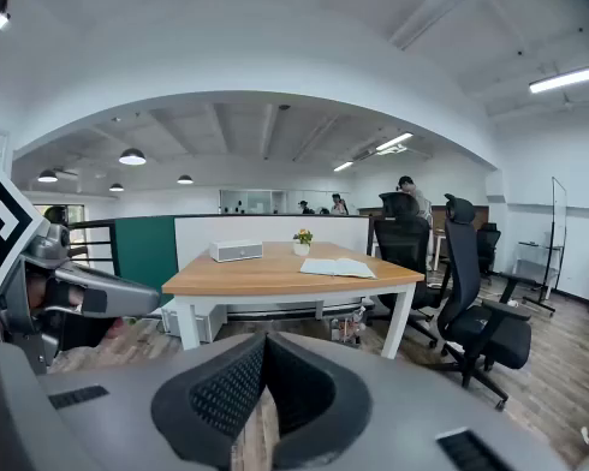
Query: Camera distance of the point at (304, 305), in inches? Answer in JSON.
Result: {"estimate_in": 70.1}
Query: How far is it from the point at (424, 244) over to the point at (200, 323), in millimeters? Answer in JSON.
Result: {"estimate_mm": 1665}
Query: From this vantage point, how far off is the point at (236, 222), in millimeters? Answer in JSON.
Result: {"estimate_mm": 1484}
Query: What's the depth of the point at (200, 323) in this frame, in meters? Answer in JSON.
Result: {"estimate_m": 1.146}
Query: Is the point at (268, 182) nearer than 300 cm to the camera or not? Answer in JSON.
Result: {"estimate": false}
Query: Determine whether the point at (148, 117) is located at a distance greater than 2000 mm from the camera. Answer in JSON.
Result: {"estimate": true}
